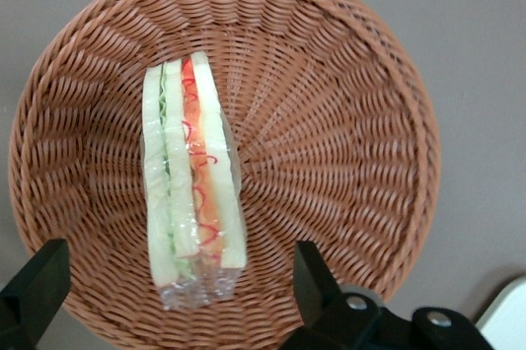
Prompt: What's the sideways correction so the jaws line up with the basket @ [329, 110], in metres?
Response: 0.102 m right

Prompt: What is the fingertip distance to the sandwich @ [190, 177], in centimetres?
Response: 5.4 cm

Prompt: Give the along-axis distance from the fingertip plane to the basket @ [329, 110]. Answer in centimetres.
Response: 13.9 cm

